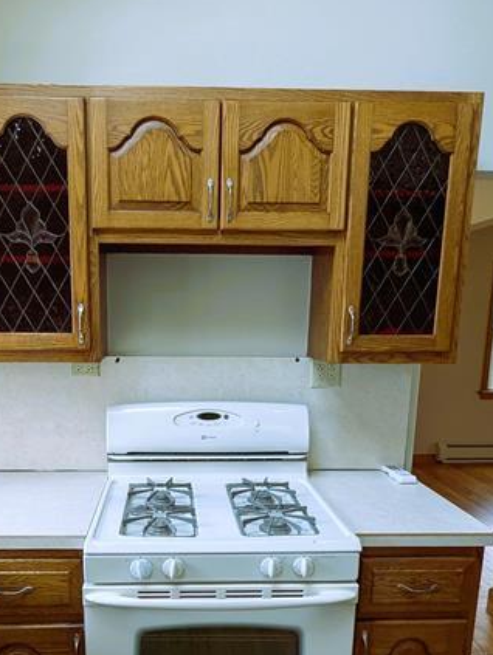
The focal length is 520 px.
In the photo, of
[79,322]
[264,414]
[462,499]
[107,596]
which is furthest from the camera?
[462,499]

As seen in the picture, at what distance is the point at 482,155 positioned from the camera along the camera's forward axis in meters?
2.21

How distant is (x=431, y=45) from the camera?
7.12 feet

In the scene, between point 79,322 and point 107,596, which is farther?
point 79,322

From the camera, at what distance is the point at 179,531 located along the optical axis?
1.43 metres

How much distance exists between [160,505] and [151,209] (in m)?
0.94

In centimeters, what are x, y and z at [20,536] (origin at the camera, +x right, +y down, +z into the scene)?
(-65, 60, 135)

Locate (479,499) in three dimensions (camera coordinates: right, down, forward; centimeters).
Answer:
(203, 155, 471)

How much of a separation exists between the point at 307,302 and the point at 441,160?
627 mm

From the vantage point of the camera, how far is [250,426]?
1.96 m

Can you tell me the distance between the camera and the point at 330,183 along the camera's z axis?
1.77 meters

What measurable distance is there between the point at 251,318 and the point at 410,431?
0.82m

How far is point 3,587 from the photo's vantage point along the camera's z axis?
134cm

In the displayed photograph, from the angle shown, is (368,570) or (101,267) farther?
(101,267)

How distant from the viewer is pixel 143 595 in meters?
1.31

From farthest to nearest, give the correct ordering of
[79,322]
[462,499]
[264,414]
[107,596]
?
[462,499] > [264,414] > [79,322] > [107,596]

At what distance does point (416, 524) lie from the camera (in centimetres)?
159

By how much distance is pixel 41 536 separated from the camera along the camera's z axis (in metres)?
1.36

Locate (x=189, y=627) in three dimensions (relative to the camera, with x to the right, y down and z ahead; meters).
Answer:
(-0.16, 0.86, 1.36)

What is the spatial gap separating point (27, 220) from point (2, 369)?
61cm

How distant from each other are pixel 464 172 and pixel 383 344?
580 mm

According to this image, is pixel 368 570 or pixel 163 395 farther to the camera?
pixel 163 395

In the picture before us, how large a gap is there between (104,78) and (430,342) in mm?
1459
